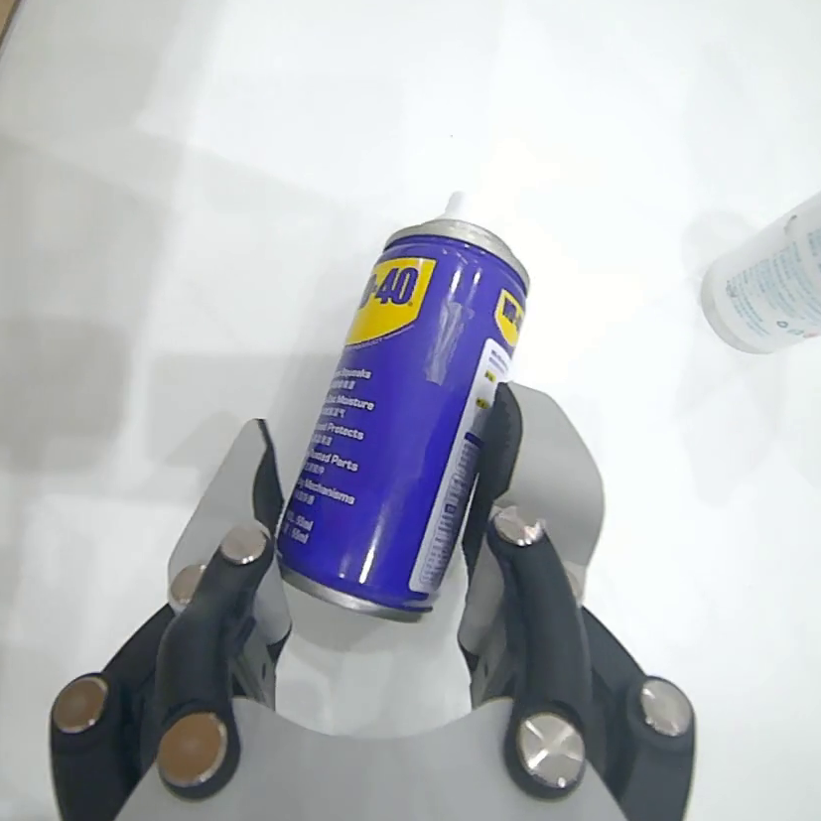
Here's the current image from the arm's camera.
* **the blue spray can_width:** 3.6 cm
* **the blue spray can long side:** 8.7 cm
